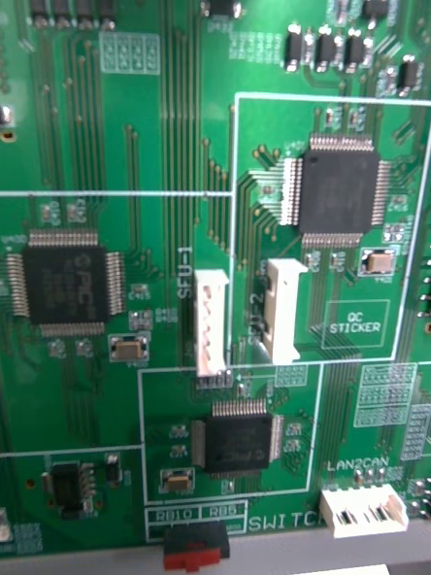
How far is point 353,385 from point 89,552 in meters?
0.050

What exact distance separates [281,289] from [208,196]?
1.4 centimetres

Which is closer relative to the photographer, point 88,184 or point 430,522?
point 88,184

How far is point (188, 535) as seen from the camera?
0.059m

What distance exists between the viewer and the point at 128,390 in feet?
0.171

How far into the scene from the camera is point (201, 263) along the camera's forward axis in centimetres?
4.8

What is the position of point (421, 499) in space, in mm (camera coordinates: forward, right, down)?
(66, 36, 37)

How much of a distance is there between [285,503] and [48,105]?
66 mm

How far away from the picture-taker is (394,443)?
61mm

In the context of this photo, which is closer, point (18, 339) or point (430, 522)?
point (18, 339)

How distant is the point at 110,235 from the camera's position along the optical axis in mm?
45

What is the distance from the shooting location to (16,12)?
0.122 ft

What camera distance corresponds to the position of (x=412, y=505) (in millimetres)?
66

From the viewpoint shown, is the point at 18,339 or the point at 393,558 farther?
the point at 393,558

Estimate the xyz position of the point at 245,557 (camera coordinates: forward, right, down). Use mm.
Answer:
(65, 5, 46)

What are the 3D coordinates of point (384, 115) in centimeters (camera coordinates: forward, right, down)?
(4.5, 2.0, -2.0)

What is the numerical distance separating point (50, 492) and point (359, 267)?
0.055m

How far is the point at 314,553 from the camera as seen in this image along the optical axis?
0.067 m

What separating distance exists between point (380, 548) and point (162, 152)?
0.076 metres

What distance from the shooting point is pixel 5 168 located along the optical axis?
4.1 cm

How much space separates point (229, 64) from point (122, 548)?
71mm
